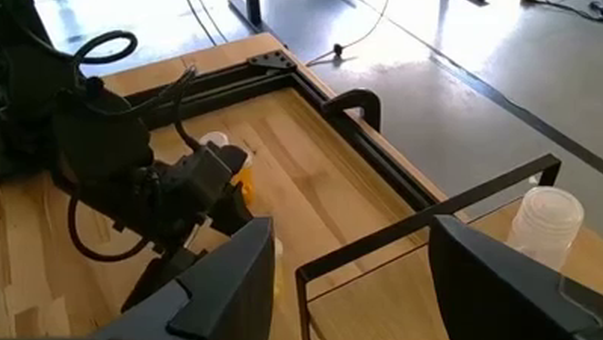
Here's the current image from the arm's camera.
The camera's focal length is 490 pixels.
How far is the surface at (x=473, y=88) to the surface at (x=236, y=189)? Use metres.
~2.010m
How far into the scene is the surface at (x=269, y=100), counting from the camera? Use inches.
~28.4in
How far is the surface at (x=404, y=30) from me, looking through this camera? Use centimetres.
~270.7cm
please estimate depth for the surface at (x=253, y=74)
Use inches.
~29.7in
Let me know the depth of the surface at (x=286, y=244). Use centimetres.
~52.0cm
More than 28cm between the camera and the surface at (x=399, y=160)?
yep
